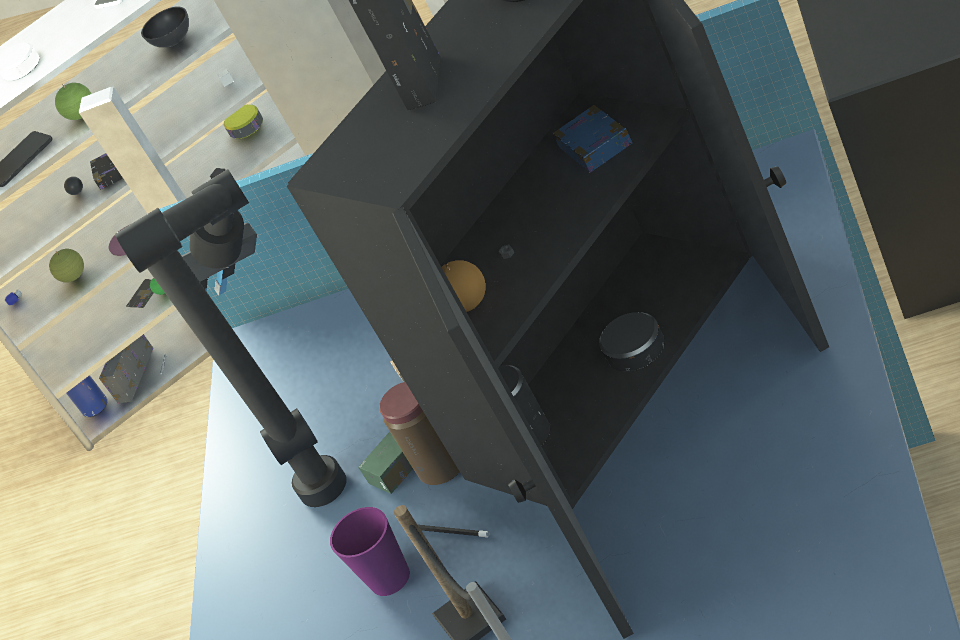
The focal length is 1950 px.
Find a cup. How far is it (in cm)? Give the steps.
Position in the image: (371, 550)
Edge pixels: (343, 517), (406, 580)
Apparent size = √((406 − 343)² + (580 − 517)²) = 89 px
True size ≈ 11.6 cm
Depth = focal length × true size / apparent size = 1950 × 11.6 / 89 = 254.2 cm
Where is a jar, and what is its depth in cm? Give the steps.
Position in the image: (416, 436)
Edge pixels: (387, 391), (443, 482)
Apparent size = √((443 − 387)² + (482 − 391)²) = 107 px
True size ≈ 15.1 cm
Depth = focal length × true size / apparent size = 1950 × 15.1 / 107 = 275.2 cm
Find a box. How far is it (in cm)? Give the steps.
Position in the image: (592, 138)
Edge pixels: (569, 154), (616, 121)
Apparent size = √((616 − 569)² + (154 − 121)²) = 57 px
True size ≈ 7.7 cm
Depth = focal length × true size / apparent size = 1950 × 7.7 / 57 = 263.4 cm
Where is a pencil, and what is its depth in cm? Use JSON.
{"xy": [454, 530], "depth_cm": 257.6}
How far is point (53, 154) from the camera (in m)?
4.004
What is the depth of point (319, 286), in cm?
312.4
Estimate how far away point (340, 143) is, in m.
2.321
